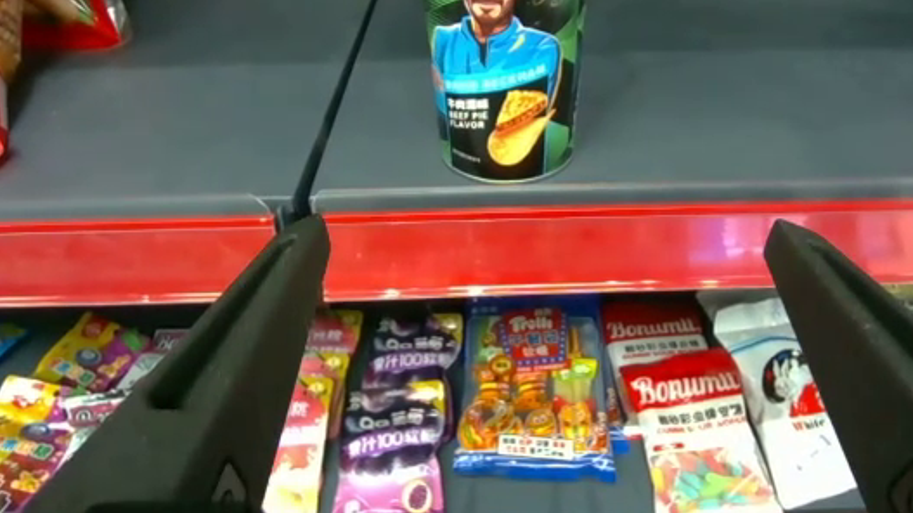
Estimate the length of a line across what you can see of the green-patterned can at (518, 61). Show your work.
Physical size ≈ 5.5 cm
Endpoints: (433, 61), (577, 61)
Apparent size = 577 - 433 = 144 px
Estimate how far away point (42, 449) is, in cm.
62.0
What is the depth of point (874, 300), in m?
0.096
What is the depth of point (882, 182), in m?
0.244
